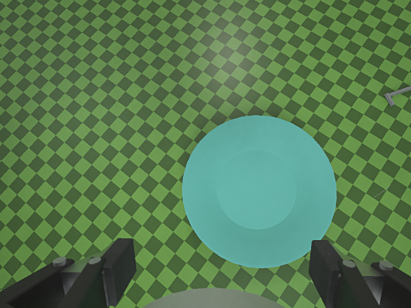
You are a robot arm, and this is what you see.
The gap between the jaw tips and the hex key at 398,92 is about 0.267 metres.
